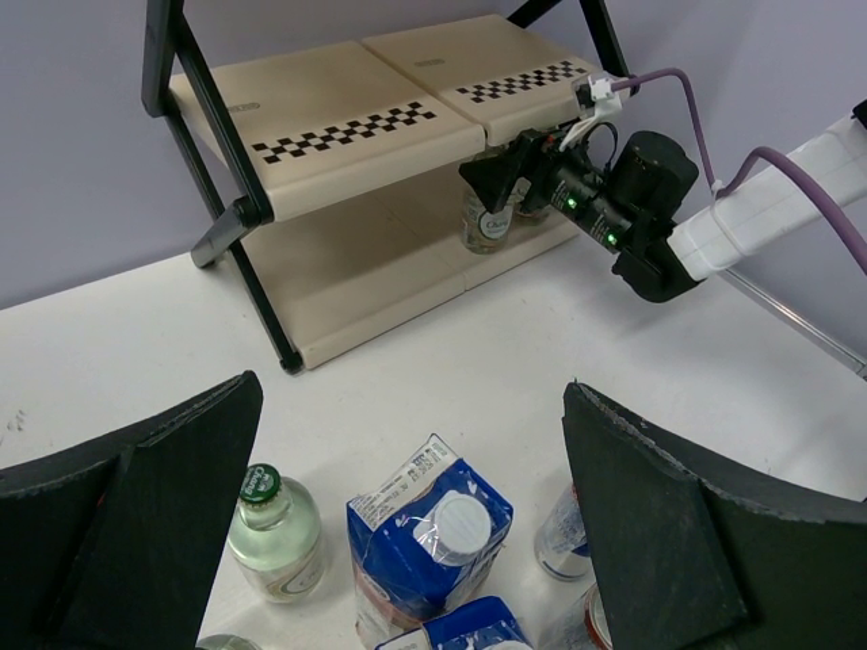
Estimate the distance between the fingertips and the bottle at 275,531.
Approximately 247 millimeters.
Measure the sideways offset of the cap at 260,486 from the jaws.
Estimate: 100 millimeters to the left.
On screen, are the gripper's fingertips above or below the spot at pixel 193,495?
In the image, the gripper's fingertips are above the spot at pixel 193,495.
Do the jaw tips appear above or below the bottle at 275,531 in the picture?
The jaw tips appear above the bottle at 275,531 in the picture.
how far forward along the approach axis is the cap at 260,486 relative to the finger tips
49 millimeters more.
